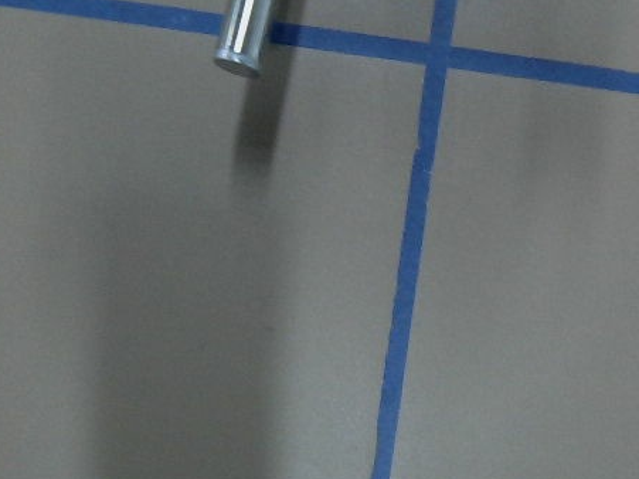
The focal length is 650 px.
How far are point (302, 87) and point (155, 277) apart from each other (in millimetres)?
113

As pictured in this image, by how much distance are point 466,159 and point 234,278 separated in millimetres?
124

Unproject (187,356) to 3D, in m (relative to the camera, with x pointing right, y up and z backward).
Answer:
(-0.063, -0.056, -0.318)

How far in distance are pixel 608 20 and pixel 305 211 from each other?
0.167 meters

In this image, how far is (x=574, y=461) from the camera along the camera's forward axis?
0.309 metres

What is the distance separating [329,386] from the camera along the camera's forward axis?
0.315m

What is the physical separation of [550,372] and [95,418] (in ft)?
0.721

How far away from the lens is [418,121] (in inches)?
12.01

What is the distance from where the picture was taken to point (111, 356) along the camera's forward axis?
0.321m

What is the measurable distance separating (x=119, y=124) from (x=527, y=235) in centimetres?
19.9

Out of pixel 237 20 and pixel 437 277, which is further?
pixel 437 277

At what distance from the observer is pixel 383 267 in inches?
12.20

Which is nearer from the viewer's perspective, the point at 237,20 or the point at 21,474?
the point at 237,20

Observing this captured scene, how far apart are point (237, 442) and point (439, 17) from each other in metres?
0.223

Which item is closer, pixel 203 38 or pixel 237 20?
pixel 237 20

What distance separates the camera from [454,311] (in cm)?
30.9

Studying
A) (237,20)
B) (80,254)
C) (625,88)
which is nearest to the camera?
(237,20)

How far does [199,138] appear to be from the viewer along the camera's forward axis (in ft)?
1.025

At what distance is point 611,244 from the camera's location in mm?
302

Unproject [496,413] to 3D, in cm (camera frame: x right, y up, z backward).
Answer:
(8.5, -8.4, -31.0)

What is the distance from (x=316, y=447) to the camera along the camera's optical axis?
31.7cm

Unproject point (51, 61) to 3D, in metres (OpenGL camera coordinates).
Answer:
(-0.124, 0.083, -0.315)

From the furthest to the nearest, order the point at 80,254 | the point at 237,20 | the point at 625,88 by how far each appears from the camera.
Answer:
the point at 80,254, the point at 625,88, the point at 237,20
